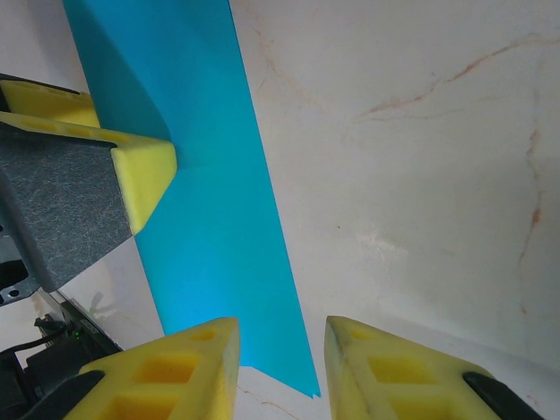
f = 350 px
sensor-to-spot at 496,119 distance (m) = 0.07
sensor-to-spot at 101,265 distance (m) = 0.30
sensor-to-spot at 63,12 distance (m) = 0.20
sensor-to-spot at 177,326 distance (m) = 0.22
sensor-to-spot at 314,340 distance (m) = 0.14
